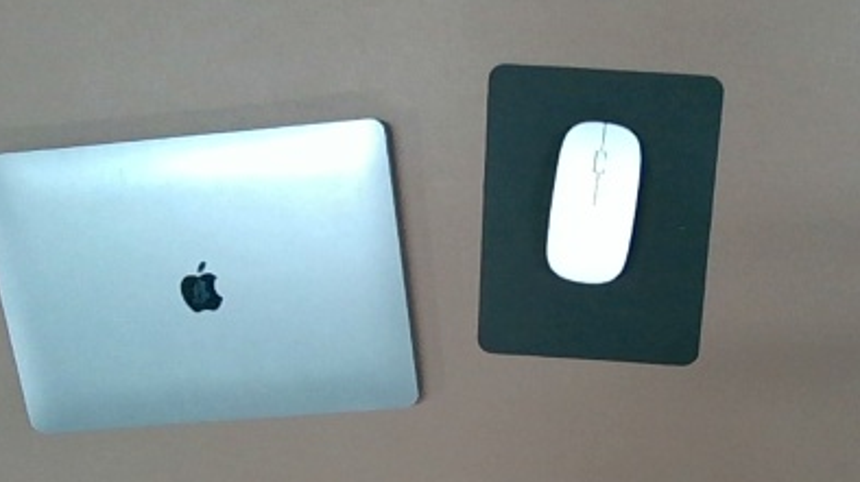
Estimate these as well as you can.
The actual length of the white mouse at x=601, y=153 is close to 11 cm.
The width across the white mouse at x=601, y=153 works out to 6 cm.
